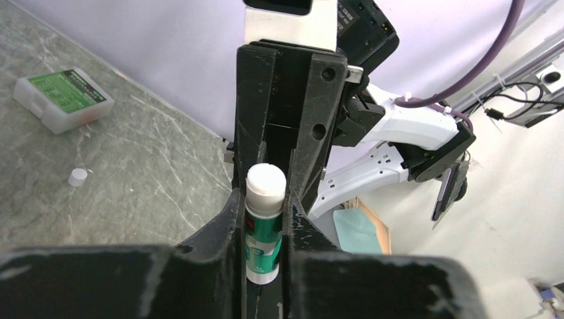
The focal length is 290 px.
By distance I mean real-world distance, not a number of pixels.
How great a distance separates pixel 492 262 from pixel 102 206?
1.98 m

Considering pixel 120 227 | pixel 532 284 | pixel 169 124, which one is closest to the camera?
pixel 120 227

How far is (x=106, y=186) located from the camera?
0.46 meters

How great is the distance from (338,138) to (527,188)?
1359 mm

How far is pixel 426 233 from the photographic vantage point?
1436mm

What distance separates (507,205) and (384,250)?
77.2cm

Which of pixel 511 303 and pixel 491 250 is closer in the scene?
pixel 491 250

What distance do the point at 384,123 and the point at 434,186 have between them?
1017 millimetres

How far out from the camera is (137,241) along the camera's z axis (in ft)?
1.44

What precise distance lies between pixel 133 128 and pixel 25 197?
0.740 ft

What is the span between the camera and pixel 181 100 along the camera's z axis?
72.7 centimetres

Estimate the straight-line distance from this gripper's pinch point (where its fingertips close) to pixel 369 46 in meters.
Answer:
0.16

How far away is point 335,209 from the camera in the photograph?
0.93 meters

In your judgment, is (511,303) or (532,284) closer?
(532,284)

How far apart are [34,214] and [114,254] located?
0.46 metres

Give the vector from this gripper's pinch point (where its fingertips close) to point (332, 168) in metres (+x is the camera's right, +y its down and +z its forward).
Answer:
(0.159, 0.004, 0.705)

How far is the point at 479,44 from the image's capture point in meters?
0.66

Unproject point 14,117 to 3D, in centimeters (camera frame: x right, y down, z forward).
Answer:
(-39.9, -6.5, 42.6)

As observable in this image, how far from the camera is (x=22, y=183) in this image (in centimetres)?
38.2

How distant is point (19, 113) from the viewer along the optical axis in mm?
433

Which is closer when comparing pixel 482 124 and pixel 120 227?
pixel 120 227

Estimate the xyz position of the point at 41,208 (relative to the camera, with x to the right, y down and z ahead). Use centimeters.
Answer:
(-32.1, 6.3, 38.0)

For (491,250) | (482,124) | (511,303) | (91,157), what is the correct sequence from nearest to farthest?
(91,157) → (482,124) → (491,250) → (511,303)

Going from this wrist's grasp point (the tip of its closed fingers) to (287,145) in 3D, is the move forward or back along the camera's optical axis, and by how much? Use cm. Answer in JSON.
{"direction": "forward", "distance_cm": 3.4}

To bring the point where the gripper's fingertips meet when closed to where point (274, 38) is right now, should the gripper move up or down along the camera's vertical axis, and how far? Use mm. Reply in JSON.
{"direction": "up", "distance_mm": 92}

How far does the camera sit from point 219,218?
101 mm

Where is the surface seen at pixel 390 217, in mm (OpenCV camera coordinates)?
(503, 260, 1323)
